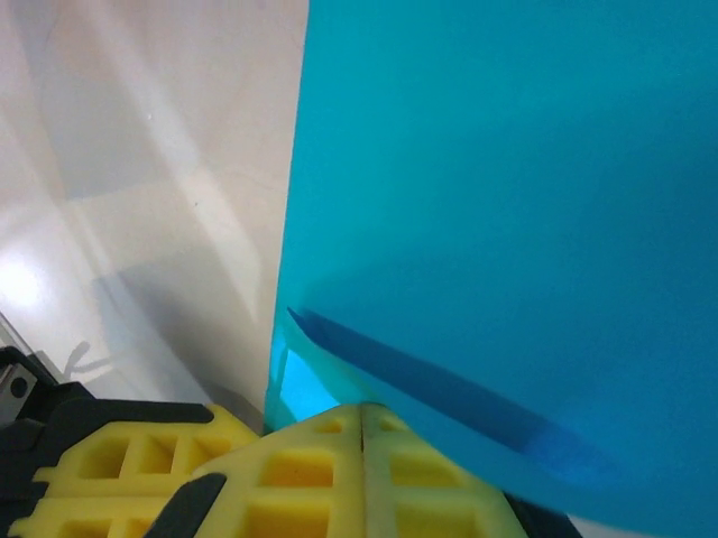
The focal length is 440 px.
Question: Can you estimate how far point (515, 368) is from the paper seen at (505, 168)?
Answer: Measured point to point, the paper seen at (505, 168) and point (515, 368) are 2.9 cm apart.

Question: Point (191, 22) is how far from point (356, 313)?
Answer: The segment joining point (356, 313) and point (191, 22) has a length of 7.0 cm.

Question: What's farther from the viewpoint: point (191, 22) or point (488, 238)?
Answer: Given point (191, 22) and point (488, 238), the farther one from the lens is point (191, 22).

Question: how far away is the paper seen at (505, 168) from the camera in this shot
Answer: The paper seen at (505, 168) is at a depth of 5.5 cm.

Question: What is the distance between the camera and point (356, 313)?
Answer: The camera sees point (356, 313) at a depth of 8.3 cm.

